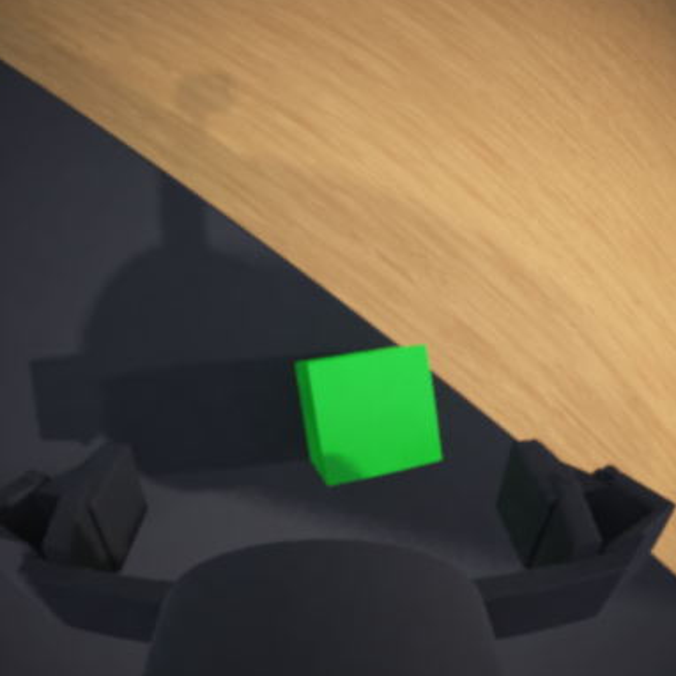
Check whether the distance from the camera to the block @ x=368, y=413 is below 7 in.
Yes.
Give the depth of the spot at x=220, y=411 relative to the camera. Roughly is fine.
16 cm.
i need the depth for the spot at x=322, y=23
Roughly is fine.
105 cm.
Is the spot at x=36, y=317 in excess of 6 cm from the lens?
Yes.
